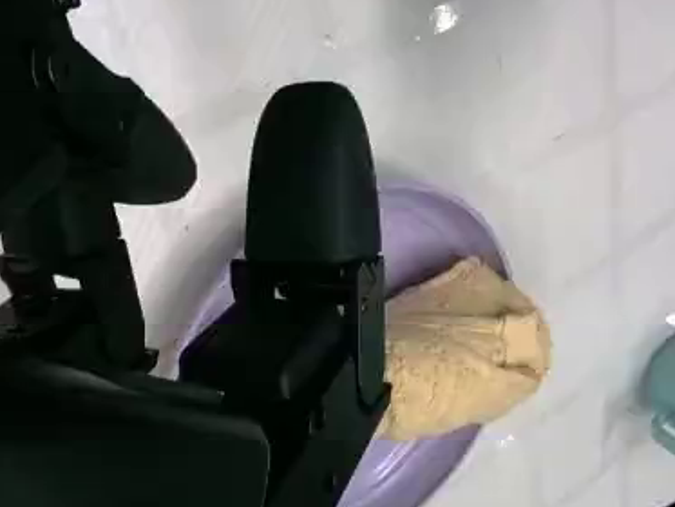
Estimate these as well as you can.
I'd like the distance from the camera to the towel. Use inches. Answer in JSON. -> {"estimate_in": 13.5}
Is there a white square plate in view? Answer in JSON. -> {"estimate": false}
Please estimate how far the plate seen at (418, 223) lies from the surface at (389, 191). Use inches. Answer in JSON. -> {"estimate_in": 1.5}
